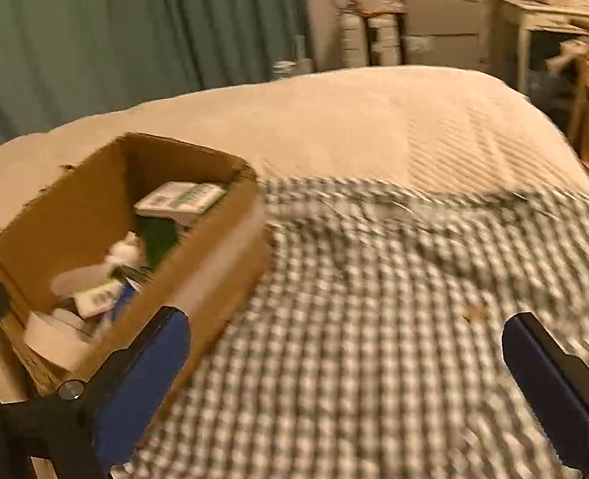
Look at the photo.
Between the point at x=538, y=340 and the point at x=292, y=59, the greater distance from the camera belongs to the point at x=292, y=59.
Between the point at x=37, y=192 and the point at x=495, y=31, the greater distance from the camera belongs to the point at x=495, y=31.
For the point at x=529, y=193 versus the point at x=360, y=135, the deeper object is the point at x=360, y=135.
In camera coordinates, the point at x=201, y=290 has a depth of 34.3 cm.
